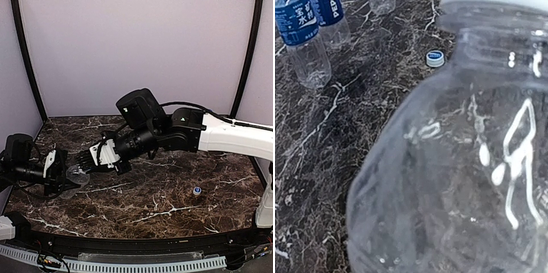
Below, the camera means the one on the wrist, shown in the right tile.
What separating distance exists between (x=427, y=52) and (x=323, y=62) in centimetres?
18.8

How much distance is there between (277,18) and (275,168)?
22.0 cm

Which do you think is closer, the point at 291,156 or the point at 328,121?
the point at 291,156

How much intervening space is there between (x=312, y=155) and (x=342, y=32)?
0.919 ft

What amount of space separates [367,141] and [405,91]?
0.11 metres

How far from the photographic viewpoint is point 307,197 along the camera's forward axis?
0.36m

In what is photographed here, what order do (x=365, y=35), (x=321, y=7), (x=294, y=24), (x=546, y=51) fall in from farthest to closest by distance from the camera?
(x=365, y=35) > (x=321, y=7) > (x=294, y=24) > (x=546, y=51)

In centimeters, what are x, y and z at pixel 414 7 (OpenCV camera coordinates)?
(0.3, -31.0, 66.4)

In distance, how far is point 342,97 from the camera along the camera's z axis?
18.71 inches

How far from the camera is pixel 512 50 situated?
0.06 metres

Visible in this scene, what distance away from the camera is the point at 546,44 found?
53 mm

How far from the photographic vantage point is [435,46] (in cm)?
53.5

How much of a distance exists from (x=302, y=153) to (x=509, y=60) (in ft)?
1.30

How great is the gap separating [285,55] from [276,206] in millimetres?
380

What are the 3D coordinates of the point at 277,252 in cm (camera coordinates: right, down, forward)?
(-16.3, 13.9, 31.3)

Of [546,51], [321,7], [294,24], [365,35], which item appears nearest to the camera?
[546,51]

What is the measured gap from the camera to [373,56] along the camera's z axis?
1.776 feet

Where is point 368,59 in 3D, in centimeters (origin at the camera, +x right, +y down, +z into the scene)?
(-8.1, -14.2, 53.6)

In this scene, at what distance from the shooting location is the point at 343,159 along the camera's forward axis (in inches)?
15.43

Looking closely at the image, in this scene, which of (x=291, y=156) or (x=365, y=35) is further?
(x=365, y=35)

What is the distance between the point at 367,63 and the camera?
52.9 cm

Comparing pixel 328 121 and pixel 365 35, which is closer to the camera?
pixel 328 121

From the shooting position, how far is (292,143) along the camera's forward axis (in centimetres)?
42.4
